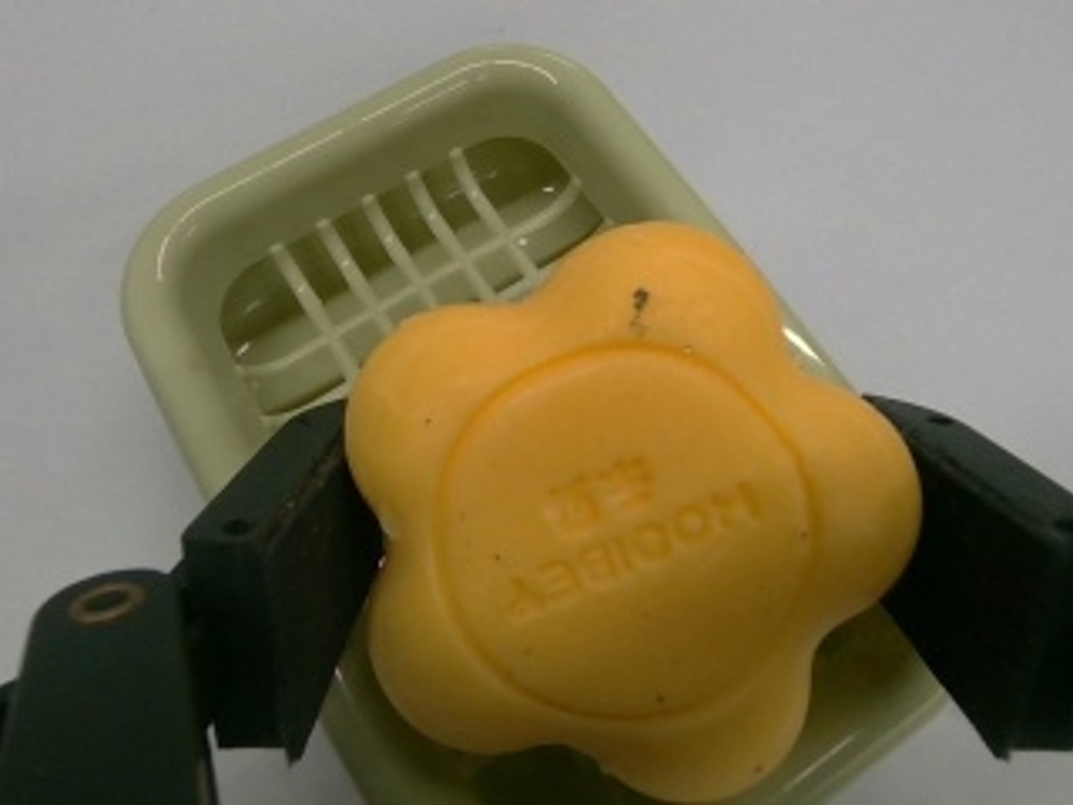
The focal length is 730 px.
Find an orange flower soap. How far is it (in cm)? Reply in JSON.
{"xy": [642, 494], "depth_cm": 6.5}
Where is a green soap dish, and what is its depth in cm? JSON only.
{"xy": [410, 209], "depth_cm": 12.9}
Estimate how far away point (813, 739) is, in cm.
9.2
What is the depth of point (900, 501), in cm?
6.9
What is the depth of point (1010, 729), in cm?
6.9
